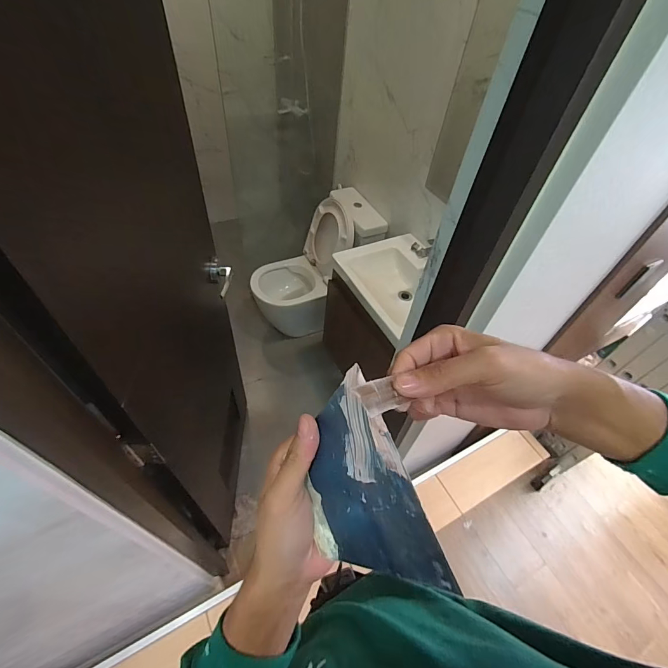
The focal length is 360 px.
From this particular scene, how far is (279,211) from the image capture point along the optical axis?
266.8 cm

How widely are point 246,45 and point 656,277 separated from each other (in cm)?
249.6

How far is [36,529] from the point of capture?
1.592 feet

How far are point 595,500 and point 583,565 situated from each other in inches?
12.62

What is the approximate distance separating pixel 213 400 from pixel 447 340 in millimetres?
1104

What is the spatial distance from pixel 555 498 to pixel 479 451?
0.630 m

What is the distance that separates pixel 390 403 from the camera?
240 millimetres

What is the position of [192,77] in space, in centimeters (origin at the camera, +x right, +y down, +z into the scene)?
(-88.1, -160.1, 223.3)

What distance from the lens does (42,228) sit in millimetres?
411

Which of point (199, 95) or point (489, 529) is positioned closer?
point (489, 529)

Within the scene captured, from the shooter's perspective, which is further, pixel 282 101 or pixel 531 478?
pixel 282 101

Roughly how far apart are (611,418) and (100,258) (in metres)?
0.639

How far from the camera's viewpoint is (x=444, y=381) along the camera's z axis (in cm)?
24.2

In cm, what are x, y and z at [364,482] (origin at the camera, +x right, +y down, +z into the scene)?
(2.1, 10.3, 24.7)

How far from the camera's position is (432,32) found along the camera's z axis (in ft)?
4.147

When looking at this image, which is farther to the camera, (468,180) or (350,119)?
(350,119)

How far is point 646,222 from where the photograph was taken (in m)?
0.782

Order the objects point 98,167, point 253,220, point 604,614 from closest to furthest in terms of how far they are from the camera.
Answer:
point 98,167
point 604,614
point 253,220

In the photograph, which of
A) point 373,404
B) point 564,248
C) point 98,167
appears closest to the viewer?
point 373,404

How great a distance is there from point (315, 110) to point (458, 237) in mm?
1879

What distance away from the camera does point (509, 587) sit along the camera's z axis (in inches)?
58.19

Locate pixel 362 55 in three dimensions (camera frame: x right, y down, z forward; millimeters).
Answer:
(128, -1235, 1589)

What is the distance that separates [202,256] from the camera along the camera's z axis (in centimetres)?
105.2
